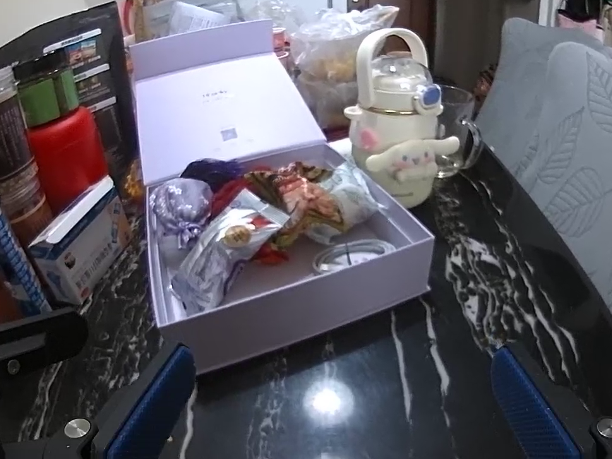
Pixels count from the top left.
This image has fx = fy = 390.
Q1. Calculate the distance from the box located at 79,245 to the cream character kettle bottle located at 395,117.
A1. 33.8 centimeters.

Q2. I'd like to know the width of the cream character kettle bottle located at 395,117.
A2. 10.1 centimeters.

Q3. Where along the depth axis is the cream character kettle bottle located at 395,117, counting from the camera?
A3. 36.9 centimeters.

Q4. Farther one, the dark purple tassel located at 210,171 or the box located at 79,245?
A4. The dark purple tassel.

